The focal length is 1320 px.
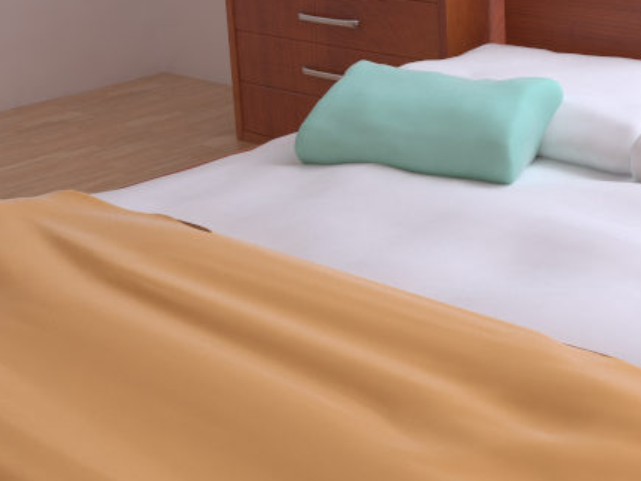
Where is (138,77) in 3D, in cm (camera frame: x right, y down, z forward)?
(-62, -56, 453)

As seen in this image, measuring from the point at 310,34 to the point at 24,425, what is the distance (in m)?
2.06

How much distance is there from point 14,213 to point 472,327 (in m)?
0.88

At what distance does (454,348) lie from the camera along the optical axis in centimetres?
154

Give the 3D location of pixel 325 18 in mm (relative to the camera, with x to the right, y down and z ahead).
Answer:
(13, -557, 3281)

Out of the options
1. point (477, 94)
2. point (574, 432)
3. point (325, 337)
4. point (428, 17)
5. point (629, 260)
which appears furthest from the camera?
point (428, 17)

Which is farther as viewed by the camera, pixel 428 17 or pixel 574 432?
pixel 428 17

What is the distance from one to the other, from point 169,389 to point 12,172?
216 centimetres

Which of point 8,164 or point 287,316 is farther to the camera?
point 8,164

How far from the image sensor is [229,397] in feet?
4.86

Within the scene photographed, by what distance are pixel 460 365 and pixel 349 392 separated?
5.2 inches

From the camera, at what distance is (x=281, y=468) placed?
53.1 inches

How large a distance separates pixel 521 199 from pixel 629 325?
0.49m

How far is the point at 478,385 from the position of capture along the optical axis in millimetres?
1471

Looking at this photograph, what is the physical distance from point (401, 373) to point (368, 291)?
0.81 ft

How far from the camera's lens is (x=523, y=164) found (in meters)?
2.26

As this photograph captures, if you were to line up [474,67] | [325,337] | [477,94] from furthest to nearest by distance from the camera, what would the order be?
[474,67] > [477,94] > [325,337]

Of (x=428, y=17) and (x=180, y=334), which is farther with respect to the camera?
(x=428, y=17)

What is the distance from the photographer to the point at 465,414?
1.39m

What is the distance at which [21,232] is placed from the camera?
6.75 feet

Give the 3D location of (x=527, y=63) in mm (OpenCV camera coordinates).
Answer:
(431, -368, 2701)

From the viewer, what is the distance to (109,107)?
4.17 meters

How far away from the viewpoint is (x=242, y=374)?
153 cm
